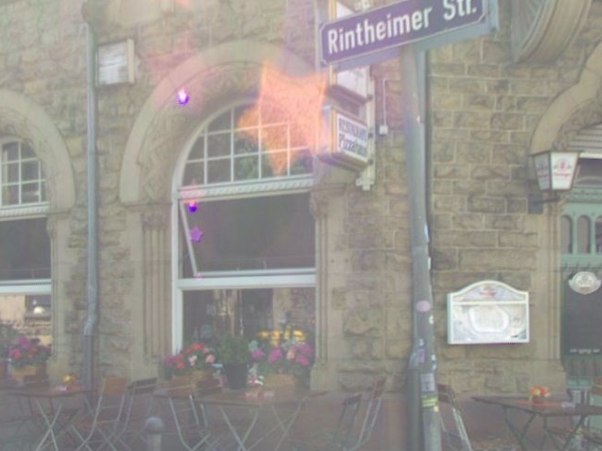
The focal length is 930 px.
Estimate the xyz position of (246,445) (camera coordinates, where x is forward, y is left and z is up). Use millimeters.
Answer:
(7816, 469, -1832)

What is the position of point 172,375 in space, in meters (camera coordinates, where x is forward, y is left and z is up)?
(9.82, 1.39, -1.57)

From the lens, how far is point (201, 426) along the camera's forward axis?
9.30 m

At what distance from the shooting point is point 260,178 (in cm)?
961

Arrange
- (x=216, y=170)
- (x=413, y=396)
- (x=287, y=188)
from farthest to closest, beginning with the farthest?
(x=216, y=170)
(x=287, y=188)
(x=413, y=396)

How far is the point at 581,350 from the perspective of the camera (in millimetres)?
9249

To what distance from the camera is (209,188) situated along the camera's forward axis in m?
9.87

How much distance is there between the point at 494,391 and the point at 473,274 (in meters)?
1.04

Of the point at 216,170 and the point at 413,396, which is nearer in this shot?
the point at 413,396

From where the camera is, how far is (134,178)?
32.6ft

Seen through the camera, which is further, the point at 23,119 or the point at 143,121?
the point at 23,119

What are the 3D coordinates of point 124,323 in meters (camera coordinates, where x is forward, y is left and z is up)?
(9.91, 1.93, -1.03)

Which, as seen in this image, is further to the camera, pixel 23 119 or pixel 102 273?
pixel 23 119

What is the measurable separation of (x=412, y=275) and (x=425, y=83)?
14.8 ft

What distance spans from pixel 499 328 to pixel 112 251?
4189 mm

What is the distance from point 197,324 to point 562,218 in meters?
3.99

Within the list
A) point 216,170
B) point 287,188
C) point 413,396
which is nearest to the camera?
point 413,396

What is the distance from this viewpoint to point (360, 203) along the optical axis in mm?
8670

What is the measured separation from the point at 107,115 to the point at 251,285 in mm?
2530

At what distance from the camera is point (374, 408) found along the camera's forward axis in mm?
8151

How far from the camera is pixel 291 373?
898 cm

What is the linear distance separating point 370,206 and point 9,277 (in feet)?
18.9

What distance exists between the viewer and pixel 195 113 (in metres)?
9.81
